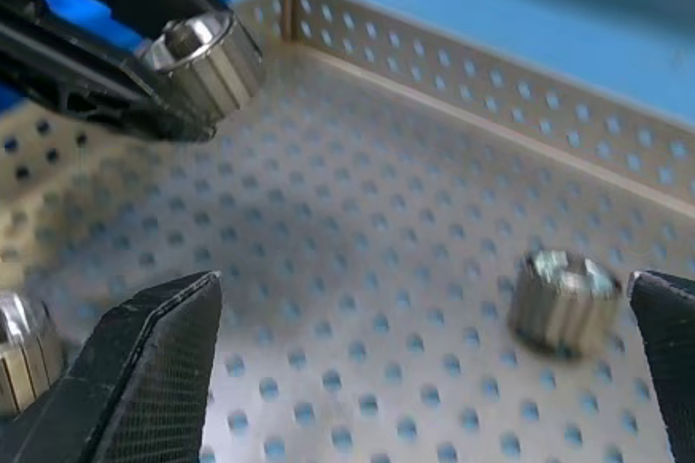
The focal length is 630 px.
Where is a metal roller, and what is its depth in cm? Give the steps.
Position in the image: (563, 304)
Edges: (514, 290), (614, 315)
Apparent span = √((614 - 514)² + (315 - 290)²) = 103 px
Physical span ≈ 3.5 cm
Distance = focal length · physical span / apparent span = 630 · 3.5 / 103 = 21.4 cm
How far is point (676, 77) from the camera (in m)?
0.351
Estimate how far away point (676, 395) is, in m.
0.087
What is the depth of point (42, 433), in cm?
6.0
